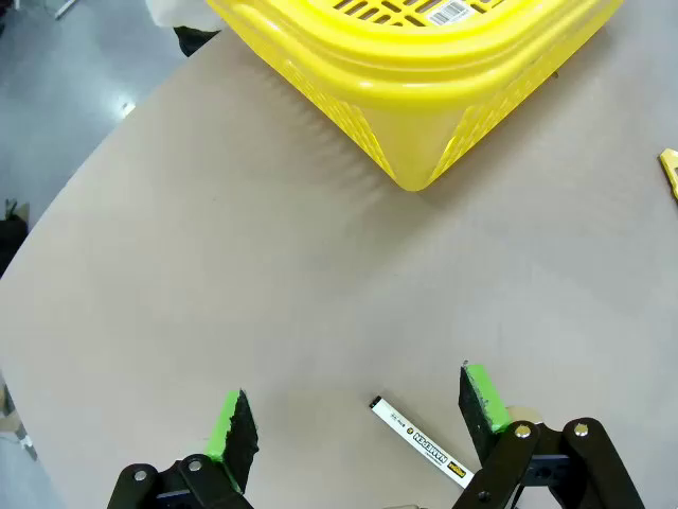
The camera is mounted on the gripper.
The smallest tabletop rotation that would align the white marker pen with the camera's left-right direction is 41°.
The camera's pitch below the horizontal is 77°.
